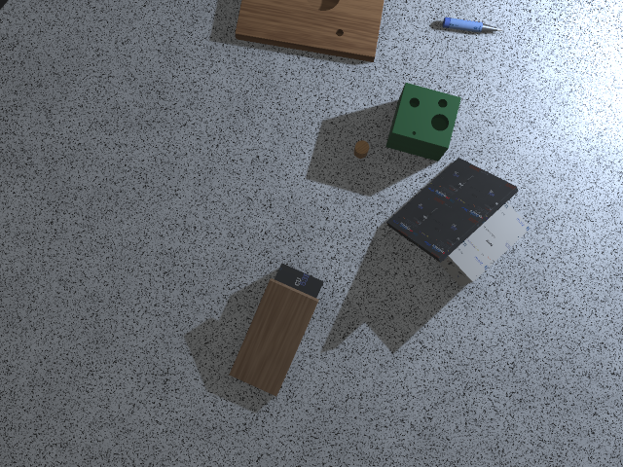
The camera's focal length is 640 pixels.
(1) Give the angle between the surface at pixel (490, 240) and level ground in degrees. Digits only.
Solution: 0
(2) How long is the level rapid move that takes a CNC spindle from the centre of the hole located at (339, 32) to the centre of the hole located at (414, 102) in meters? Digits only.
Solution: 0.155
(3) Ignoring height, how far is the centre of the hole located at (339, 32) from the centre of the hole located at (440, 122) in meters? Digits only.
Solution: 0.197
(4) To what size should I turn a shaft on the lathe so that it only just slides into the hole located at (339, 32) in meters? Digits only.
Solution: 0.011
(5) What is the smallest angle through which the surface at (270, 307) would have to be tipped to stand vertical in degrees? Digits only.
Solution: 74
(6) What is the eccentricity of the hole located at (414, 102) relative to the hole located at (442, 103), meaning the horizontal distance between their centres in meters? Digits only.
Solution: 0.038
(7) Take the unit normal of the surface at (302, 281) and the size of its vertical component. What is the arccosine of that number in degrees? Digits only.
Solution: 0
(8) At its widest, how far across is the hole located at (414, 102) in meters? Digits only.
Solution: 0.014
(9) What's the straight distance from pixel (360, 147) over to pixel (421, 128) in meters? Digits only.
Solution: 0.088
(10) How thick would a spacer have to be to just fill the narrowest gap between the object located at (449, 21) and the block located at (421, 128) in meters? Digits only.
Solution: 0.123
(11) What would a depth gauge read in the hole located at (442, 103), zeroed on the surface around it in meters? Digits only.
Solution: 0.012
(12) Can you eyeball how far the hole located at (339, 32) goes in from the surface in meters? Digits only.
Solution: 0.011
